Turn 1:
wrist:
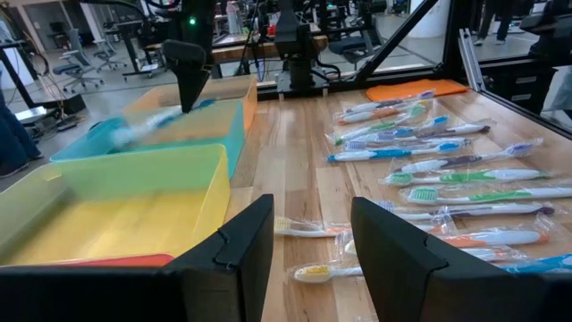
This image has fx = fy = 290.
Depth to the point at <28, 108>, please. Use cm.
308.9 cm

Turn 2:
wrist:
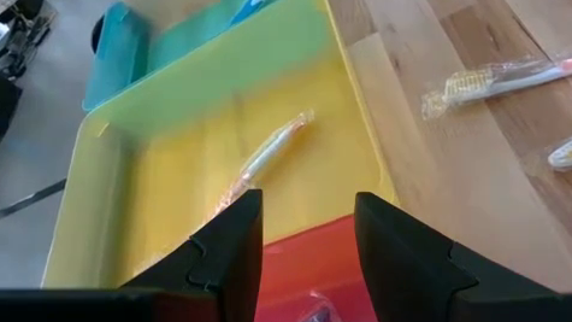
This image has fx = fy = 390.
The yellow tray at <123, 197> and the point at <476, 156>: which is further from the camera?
the yellow tray at <123, 197>

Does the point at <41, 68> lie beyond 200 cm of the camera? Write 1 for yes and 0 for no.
1

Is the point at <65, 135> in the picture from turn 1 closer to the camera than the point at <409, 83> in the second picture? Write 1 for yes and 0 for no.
0

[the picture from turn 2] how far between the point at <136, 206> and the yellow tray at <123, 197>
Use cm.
1.7 cm

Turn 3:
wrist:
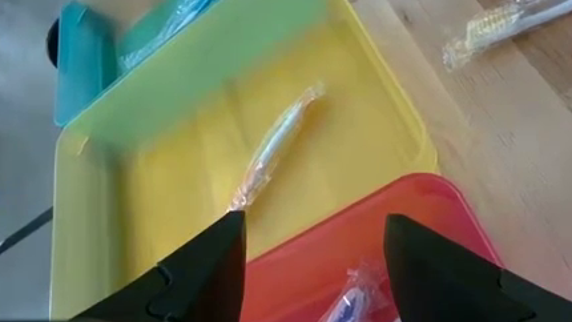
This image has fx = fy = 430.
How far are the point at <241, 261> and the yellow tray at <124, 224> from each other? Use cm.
30.5 cm

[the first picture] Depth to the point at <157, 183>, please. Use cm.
42.0 cm

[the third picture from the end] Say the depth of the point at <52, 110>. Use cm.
304.1 cm

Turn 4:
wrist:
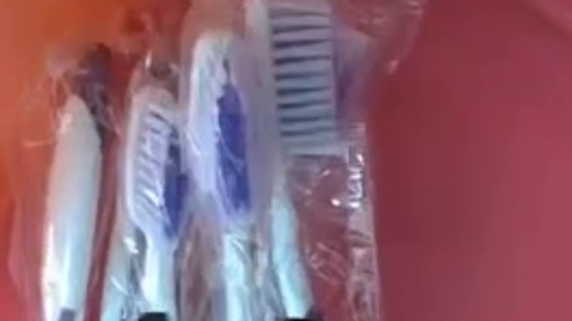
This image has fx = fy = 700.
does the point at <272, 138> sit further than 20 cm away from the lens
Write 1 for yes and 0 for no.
0

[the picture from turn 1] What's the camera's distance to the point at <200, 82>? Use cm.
43.6 cm

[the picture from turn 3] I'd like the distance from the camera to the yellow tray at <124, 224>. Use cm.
36.3 cm

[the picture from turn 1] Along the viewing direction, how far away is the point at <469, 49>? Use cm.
65.6 cm

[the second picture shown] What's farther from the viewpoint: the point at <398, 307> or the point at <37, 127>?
the point at <37, 127>

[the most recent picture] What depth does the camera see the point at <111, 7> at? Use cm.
14.9 cm

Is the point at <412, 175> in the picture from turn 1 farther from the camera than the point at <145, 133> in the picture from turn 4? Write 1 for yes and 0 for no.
1

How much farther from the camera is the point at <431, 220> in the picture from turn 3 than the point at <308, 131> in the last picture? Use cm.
7.8 cm

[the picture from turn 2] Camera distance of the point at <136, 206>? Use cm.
36.9 cm

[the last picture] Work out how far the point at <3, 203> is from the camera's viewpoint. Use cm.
17.0 cm

